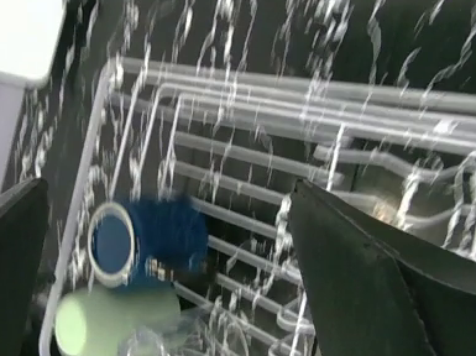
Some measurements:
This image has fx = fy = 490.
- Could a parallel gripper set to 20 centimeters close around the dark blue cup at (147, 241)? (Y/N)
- Y.
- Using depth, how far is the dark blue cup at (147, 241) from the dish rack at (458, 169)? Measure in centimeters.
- roughly 24.9 centimeters
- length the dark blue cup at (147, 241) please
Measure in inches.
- My estimate is 4.5 inches.
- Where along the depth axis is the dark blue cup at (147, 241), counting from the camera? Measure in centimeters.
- Looks like 42.0 centimeters.
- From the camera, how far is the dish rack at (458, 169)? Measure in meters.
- It's about 0.350 meters away.
